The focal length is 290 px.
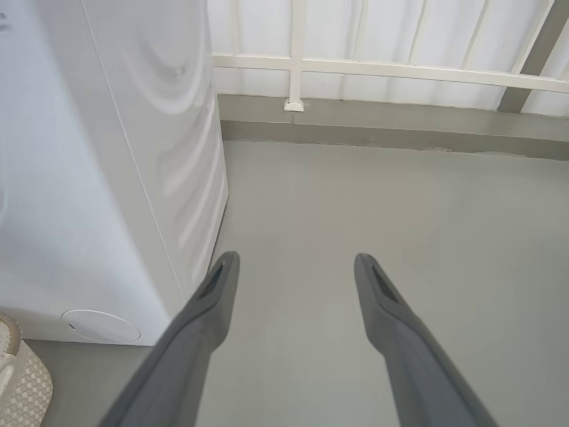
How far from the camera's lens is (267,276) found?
578mm

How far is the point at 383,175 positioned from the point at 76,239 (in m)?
0.760

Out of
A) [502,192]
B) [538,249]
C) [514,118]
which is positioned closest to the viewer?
[538,249]

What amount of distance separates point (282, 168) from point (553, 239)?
2.309ft

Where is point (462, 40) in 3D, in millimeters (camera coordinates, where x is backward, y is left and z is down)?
(-902, -570, -557)

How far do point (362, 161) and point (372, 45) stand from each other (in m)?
0.377

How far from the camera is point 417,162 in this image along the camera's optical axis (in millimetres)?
899

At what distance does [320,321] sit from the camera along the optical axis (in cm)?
50.5

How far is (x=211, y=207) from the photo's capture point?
58.9 cm

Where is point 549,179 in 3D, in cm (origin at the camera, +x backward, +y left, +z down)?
(-85.0, -80.7, -10.2)

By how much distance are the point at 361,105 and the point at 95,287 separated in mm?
1000

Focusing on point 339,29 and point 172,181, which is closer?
point 172,181

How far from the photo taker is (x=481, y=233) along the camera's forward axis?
2.205ft

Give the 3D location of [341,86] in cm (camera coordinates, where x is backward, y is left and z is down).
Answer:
(-105.9, -20.7, -46.5)

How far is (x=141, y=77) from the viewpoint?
0.287 meters

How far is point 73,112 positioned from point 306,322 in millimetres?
439

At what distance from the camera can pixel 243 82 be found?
1025 mm

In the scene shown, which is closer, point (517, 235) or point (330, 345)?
point (330, 345)

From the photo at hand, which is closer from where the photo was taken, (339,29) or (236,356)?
(236,356)

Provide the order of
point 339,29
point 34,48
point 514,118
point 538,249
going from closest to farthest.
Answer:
point 34,48
point 538,249
point 339,29
point 514,118

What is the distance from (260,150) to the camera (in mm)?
933

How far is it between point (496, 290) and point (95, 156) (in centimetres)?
68.0

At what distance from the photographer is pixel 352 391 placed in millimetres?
417
